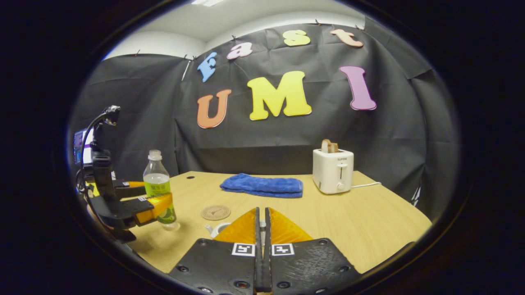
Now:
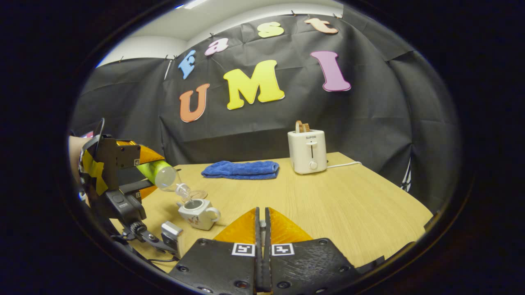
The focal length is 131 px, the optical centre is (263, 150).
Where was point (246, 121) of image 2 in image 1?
[269, 134]
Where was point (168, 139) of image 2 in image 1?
[181, 143]
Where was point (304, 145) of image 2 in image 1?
[334, 167]
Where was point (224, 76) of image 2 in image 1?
[248, 83]
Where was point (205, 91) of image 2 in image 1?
[226, 97]
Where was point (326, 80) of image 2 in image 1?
[354, 97]
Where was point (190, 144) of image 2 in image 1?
[206, 151]
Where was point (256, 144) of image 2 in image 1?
[278, 159]
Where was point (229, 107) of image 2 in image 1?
[251, 117]
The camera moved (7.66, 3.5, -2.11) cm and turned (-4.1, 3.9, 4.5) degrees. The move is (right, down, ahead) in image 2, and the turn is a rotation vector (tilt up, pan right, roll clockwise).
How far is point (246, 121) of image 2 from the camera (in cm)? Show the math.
Match in image 1: (269, 134)
Lens distortion: too large to triangulate
Depth: about 74.9 cm
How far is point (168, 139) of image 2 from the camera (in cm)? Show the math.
Match in image 1: (181, 143)
Lens distortion: too large to triangulate
Depth: about 96.7 cm
